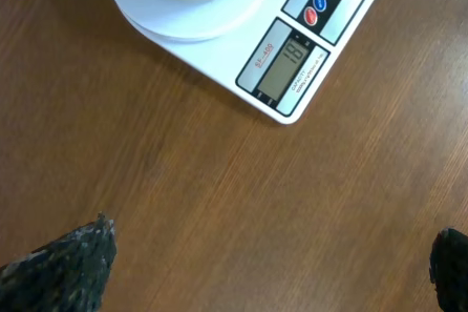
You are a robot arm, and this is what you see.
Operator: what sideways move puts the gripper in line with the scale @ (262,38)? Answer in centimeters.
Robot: Left 1.3 centimeters
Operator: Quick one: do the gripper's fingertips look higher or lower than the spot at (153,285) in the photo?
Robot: Higher
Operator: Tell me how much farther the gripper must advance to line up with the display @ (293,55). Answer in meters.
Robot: 0.217 meters
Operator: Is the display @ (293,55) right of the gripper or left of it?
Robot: Right
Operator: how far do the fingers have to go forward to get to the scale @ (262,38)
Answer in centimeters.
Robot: 22.0 centimeters
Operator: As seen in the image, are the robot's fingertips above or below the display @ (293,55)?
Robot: Below
